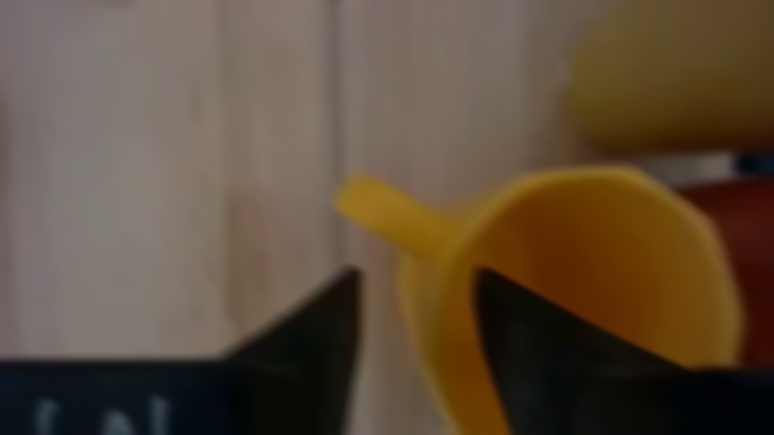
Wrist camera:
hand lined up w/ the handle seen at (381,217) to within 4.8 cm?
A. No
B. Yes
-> B
